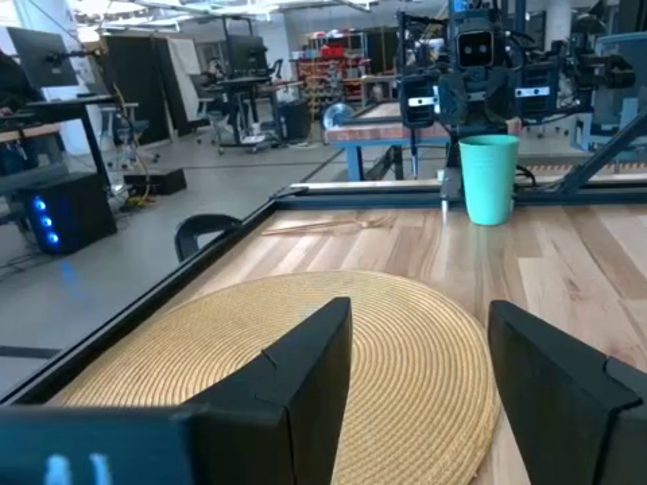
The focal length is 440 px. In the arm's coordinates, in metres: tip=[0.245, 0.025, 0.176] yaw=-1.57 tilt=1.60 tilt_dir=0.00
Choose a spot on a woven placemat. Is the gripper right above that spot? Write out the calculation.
Woven placemat: at (422, 404)
Going straight down, the gripper lands: below the picture
Offset right in the picture ≈ 0.004 m
Offset up in the picture ≈ 0.172 m
Picture right, in the arm's axes = (cos(yaw), sin(yaw)) = (cos(-1.57), sin(-1.57)) = (0.001, -1.000)
Picture up, in the arm's axes = (-sin(yaw), cos(yaw)) = (1.000, 0.001)
Move = offset right * picture right + offset up * picture up = 0.004 * (0.001, -1.000) + 0.172 * (1.000, 0.001) = (0.172, -0.004) m
Goal = tip + move = (0.245, 0.025) + (0.172, -0.004) = (0.417, 0.021) m
Length of the move = sqrt(0.172^2 + (-0.004)^2) = 0.172 m
Lined up (within 0.02 m)? 0.172 >= 0.02, so no
